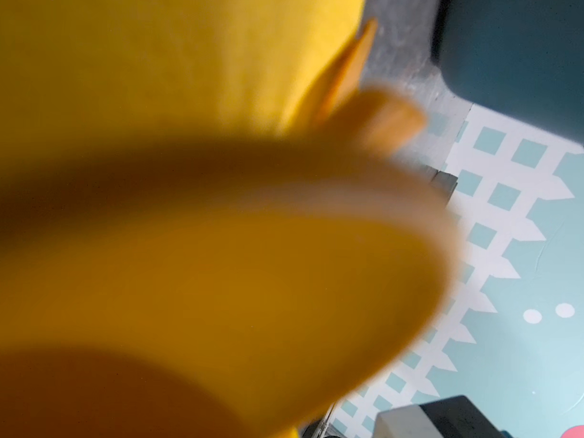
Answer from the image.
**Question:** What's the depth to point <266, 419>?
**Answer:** 75 mm.

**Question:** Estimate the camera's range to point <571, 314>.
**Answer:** 477 mm.

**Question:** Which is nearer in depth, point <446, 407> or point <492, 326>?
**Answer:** Point <446, 407>.

